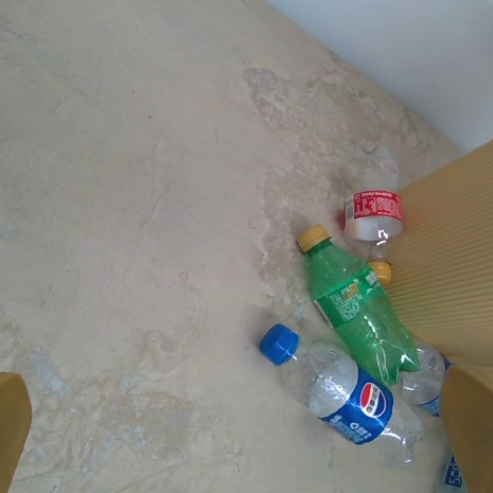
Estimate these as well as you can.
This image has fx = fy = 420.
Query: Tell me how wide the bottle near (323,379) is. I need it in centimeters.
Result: 5.2 centimeters
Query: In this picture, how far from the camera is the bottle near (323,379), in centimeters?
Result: 33.2 centimeters
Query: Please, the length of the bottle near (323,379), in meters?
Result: 0.156 meters
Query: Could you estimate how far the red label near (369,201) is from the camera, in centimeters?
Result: 43.9 centimeters
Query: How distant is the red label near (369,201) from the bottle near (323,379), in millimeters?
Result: 200 millimeters
